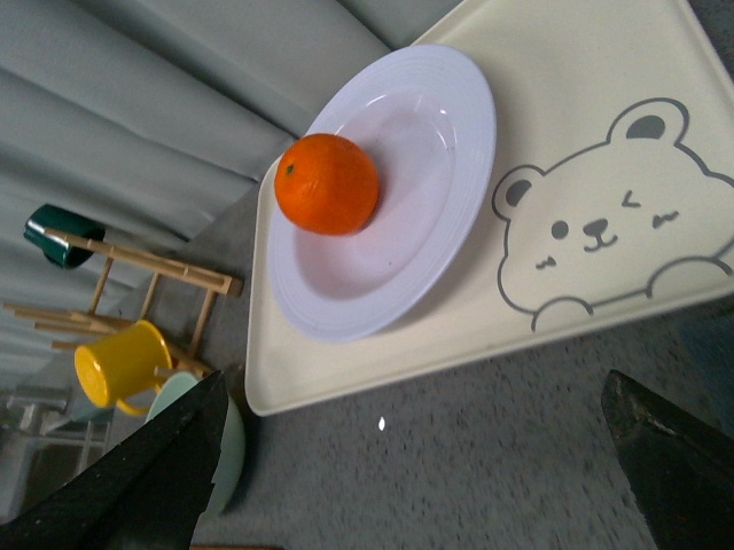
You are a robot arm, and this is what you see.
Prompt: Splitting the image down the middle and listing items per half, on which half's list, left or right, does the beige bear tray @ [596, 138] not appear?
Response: left

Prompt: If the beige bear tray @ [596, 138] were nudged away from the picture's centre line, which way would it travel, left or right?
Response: right

